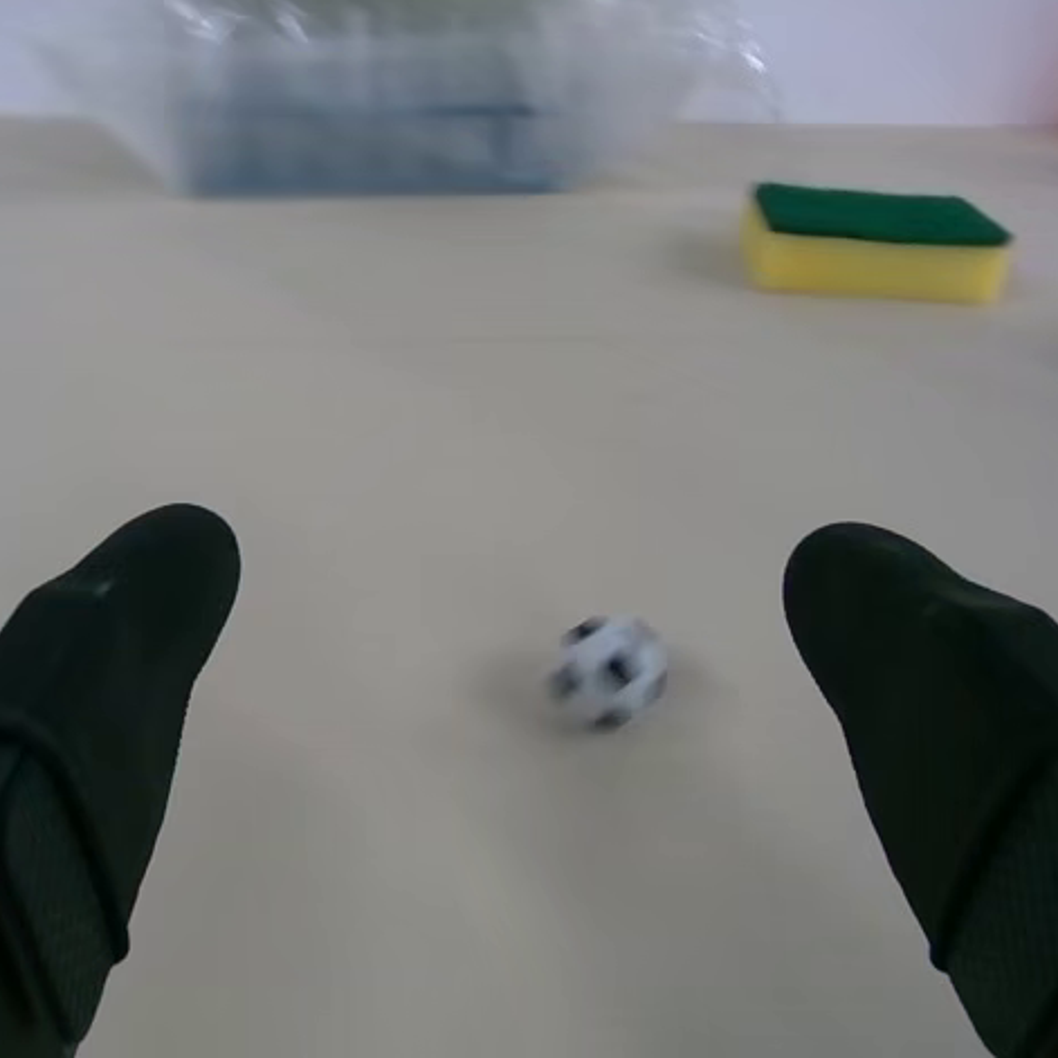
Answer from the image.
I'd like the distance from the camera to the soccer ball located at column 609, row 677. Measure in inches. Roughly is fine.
7 inches.
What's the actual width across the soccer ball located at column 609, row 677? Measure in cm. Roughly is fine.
2 centimeters.
